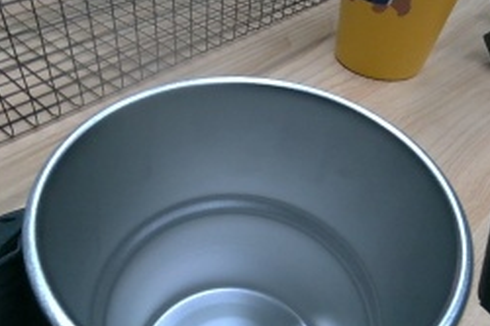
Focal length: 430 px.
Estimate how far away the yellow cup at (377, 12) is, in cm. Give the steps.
Physical span ≈ 6.0 cm
Edge pixels: (339, 9), (445, 20)
Apparent span = √((445 − 339)² + (20 − 9)²) = 107 px
Distance from the camera = focal length × physical span / apparent span = 430 × 6.0 / 107 = 24.1 cm
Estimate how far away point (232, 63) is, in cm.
27.5
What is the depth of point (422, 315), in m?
0.07
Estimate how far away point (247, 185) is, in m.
0.12
